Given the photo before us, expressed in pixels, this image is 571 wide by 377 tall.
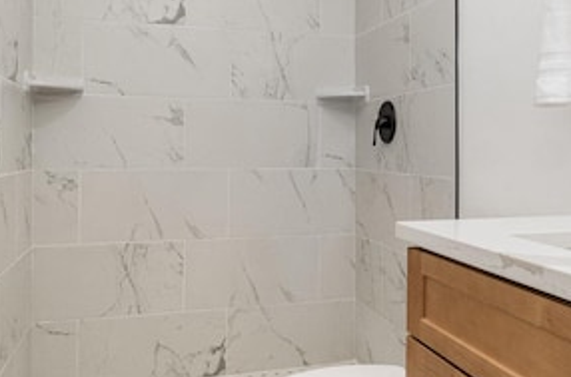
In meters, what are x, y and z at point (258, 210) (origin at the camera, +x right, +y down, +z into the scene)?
(-0.11, 0.09, 2.61)

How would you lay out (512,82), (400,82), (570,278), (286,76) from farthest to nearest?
(286,76)
(400,82)
(512,82)
(570,278)

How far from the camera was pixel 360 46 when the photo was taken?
259 cm

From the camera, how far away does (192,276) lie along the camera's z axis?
8.42 feet

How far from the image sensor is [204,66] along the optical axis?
250cm

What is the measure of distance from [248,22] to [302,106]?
434mm

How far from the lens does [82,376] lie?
250cm

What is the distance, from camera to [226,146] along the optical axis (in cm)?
256

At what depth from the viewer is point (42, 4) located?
2.34 meters

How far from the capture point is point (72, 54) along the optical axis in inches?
94.1

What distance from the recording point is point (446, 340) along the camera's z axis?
97cm

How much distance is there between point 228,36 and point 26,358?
1480 mm

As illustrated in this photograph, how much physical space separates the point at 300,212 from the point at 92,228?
86 centimetres

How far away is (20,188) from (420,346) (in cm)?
167

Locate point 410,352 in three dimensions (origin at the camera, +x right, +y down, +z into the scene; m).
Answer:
(0.23, 0.30, 1.09)

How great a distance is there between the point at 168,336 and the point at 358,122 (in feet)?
3.99

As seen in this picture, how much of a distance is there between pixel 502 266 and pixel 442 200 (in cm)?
112

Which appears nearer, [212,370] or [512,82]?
[512,82]

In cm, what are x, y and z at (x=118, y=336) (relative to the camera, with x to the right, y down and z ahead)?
(-66, 59, 252)

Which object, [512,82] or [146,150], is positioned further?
[146,150]

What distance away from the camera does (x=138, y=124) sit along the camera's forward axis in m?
2.47

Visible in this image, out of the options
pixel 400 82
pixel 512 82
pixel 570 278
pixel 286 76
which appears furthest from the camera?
pixel 286 76

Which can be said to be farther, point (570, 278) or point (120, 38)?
point (120, 38)
